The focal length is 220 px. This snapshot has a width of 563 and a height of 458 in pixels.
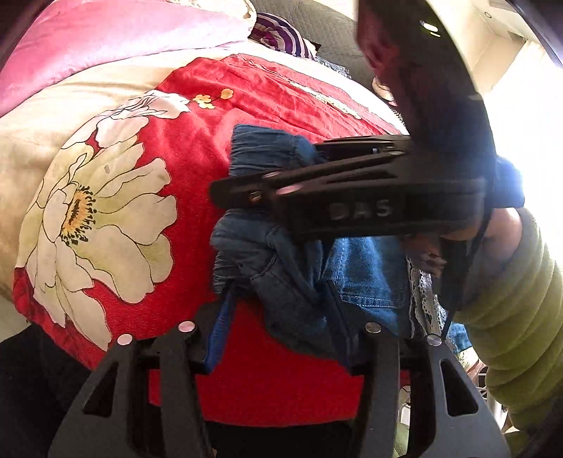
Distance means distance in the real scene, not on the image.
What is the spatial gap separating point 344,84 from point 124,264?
1.265 meters

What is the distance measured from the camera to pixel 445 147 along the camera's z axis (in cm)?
6.4

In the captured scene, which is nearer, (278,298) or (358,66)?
(278,298)

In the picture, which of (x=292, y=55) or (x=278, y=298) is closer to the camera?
(x=278, y=298)

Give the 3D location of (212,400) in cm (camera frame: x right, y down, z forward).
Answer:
(-3.6, 8.9, 8.5)

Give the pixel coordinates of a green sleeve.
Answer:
(517,299)

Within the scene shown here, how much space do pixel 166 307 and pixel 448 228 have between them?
134 millimetres

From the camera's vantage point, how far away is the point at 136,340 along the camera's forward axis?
0.202ft

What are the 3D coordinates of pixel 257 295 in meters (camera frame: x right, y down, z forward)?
(-0.012, 0.033, 0.108)

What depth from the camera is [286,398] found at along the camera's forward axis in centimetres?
10.0

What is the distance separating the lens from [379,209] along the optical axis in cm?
6.6

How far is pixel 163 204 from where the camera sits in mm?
121

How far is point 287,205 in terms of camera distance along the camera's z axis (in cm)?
7.3

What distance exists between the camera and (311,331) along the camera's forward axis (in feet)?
0.355

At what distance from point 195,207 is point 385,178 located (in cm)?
11.0

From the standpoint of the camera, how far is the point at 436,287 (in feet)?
0.394

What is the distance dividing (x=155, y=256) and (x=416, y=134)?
154 mm

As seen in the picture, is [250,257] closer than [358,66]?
Yes
